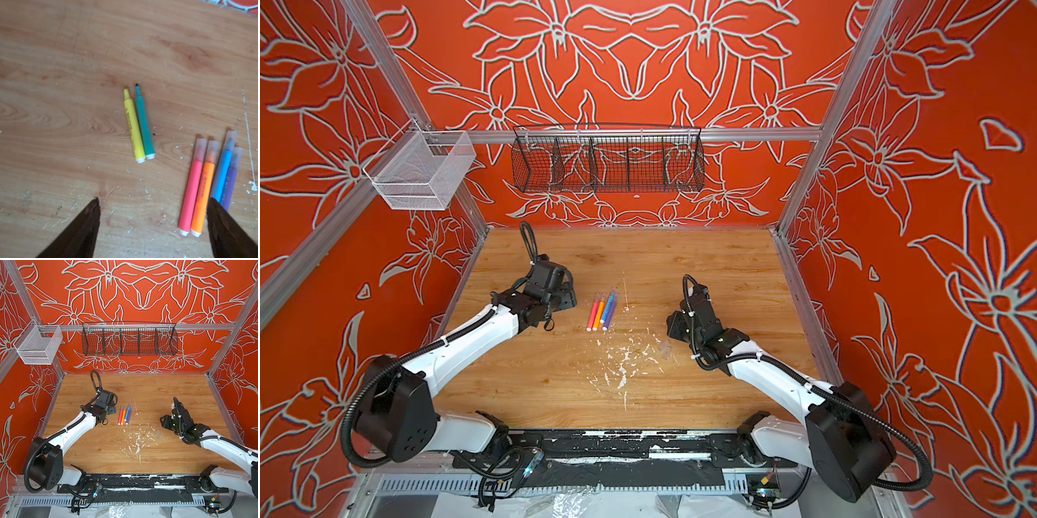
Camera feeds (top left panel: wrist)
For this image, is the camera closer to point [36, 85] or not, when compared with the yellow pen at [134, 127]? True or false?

false

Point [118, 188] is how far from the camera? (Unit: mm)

approx. 225mm

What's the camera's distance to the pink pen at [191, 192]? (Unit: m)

approx. 0.21m

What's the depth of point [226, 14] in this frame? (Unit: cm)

approx. 30cm

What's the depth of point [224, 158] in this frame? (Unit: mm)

approx. 215mm

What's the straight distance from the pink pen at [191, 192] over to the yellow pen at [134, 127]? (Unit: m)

approx. 0.13m

